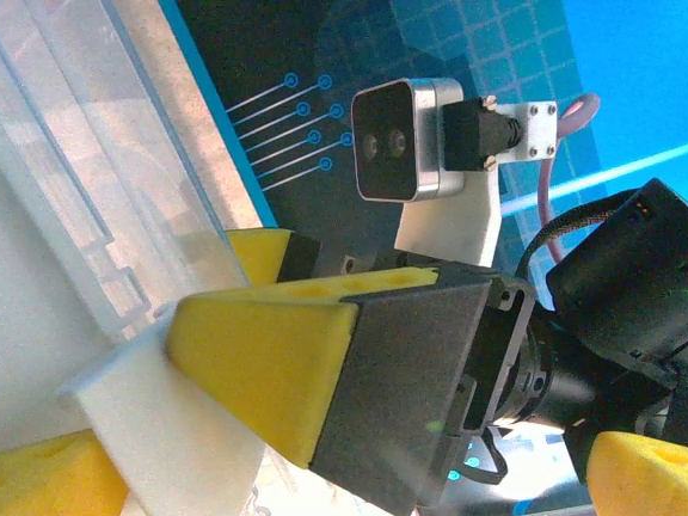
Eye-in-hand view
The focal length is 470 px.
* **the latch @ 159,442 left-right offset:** left 4.0 cm
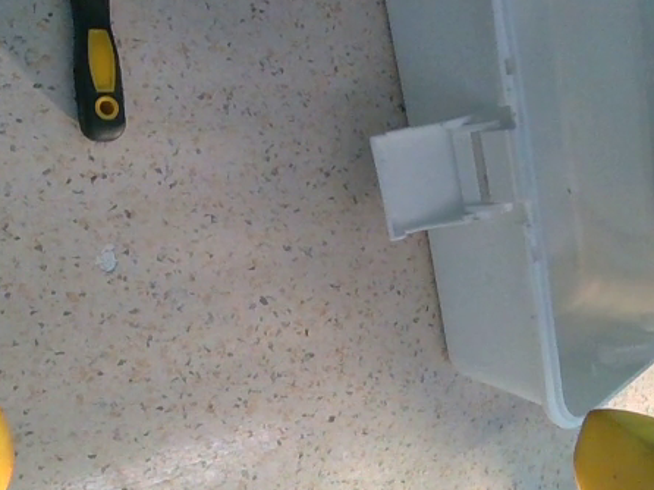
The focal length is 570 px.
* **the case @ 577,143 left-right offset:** right 17.6 cm
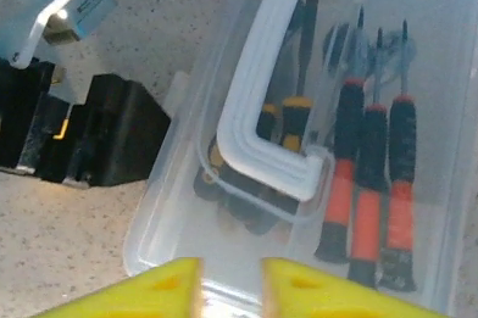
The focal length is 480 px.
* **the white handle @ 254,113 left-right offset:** right 1.2 cm
